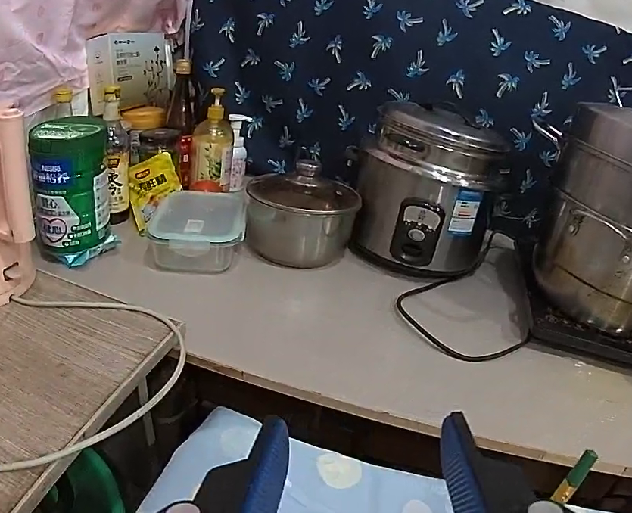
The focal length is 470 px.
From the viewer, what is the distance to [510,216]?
3.190 feet

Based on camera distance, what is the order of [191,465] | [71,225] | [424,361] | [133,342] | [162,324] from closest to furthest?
[191,465], [133,342], [162,324], [424,361], [71,225]

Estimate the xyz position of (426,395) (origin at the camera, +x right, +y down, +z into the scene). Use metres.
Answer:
(0.128, 0.162, 0.516)

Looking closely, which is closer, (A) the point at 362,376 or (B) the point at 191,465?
(B) the point at 191,465

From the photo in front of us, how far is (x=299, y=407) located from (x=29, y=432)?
0.305 meters

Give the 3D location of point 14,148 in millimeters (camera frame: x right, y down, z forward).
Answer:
(-328, -124, 420)

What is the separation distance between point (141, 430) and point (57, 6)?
27.96 inches

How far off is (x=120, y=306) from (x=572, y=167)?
64.9 cm

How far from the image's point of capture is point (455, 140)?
26.39 inches

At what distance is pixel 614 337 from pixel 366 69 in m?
0.705

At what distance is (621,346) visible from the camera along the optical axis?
1.932ft

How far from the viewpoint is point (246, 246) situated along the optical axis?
2.610 ft

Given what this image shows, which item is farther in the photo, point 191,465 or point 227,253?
point 227,253

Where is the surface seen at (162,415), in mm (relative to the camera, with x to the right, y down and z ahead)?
(-237, 234, 649)

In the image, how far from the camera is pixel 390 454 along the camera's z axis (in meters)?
0.516

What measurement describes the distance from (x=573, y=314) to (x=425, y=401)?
304 mm

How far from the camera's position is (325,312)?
648mm

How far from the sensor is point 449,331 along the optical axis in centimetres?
64.3

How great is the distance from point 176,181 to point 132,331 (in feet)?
1.357

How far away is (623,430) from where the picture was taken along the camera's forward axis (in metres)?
0.481

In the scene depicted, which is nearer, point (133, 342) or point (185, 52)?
point (133, 342)

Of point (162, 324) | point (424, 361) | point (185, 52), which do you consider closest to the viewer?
point (162, 324)

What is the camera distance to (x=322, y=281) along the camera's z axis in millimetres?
728
